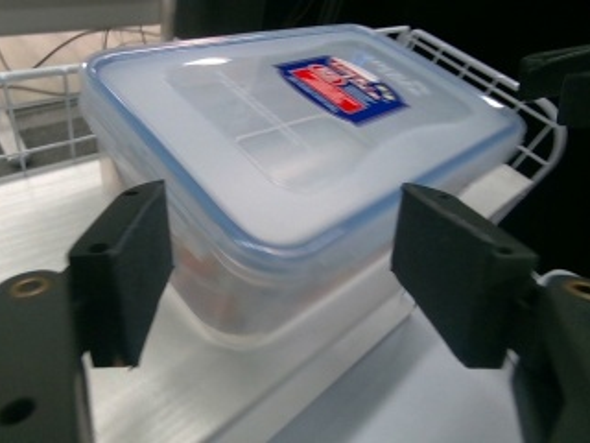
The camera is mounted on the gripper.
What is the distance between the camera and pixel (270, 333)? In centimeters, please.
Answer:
16.0
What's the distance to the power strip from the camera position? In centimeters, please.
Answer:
No power strip in this image
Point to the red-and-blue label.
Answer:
(340, 87)
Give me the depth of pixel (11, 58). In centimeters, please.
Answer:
161.2
